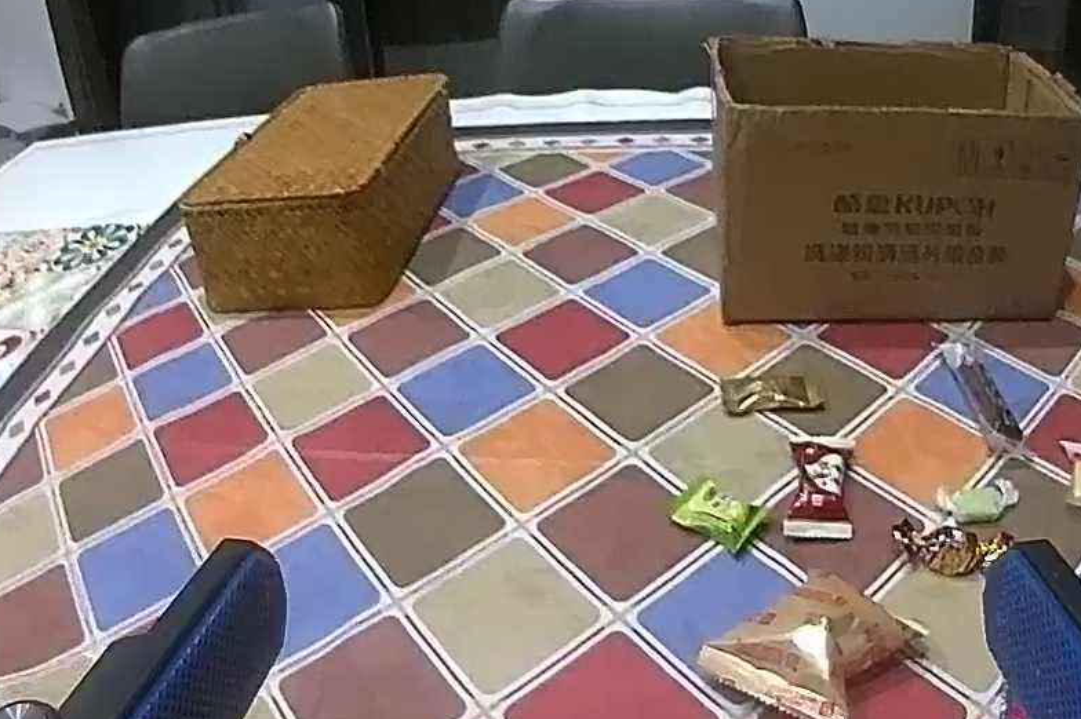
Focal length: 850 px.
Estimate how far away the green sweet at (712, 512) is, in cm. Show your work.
True size ≈ 4.6 cm
Opposite edges: (678, 496), (762, 537)
Apparent size = √((762 − 678)² + (537 − 496)²) = 93 px
Depth = focal length × true size / apparent size = 850 × 4.6 / 93 = 42.0 cm
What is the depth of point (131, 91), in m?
1.050
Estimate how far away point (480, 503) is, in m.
0.428
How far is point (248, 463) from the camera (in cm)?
45.8
